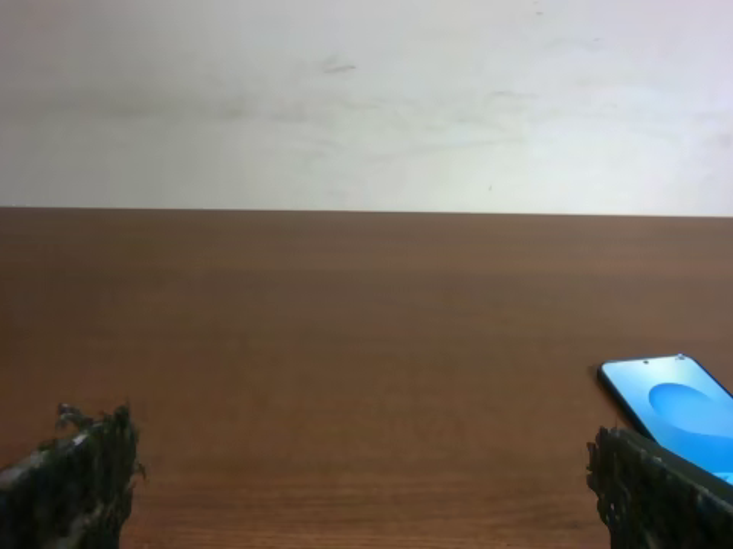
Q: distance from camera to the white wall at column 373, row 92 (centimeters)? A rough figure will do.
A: 56 cm.
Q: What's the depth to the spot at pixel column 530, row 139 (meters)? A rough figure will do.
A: 0.57 m.
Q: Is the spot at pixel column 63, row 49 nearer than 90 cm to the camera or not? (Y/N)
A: Y.
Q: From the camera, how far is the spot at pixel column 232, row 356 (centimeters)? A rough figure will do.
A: 39 cm.
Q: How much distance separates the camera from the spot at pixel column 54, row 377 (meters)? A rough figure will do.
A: 0.36 m.
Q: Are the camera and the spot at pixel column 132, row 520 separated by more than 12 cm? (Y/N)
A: Y.
